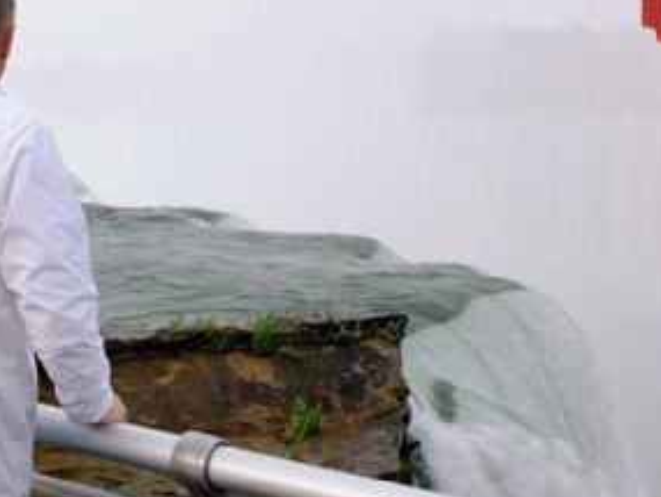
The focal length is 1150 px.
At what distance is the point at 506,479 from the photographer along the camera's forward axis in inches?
329

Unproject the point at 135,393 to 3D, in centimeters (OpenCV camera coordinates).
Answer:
(-118, 88, 689)

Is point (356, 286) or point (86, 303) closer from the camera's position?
point (86, 303)

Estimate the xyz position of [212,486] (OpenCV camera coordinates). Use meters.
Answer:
(-0.21, 0.41, 2.00)

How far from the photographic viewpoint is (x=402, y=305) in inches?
462

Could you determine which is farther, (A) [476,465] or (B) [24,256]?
(A) [476,465]

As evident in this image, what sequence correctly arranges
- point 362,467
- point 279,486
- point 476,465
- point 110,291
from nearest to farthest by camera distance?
1. point 279,486
2. point 362,467
3. point 476,465
4. point 110,291

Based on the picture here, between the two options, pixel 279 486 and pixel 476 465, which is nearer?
pixel 279 486

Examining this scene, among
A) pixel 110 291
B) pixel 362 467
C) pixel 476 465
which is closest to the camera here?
pixel 362 467

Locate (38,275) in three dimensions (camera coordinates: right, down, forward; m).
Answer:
(-0.50, 0.05, 1.95)

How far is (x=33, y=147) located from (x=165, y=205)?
23789 millimetres

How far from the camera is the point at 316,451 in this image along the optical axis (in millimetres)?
6517

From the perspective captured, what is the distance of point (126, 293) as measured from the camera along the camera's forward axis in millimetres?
12385

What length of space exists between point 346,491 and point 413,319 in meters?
9.38

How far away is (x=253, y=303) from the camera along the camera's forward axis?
11694 millimetres

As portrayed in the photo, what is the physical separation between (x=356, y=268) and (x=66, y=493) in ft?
39.8

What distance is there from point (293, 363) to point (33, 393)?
518 cm

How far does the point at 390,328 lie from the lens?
777cm

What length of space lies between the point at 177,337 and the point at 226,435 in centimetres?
81

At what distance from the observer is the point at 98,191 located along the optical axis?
29.2m

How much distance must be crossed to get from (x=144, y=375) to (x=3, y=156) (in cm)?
520

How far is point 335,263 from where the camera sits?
1499 centimetres

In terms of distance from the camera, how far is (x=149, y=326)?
754 centimetres
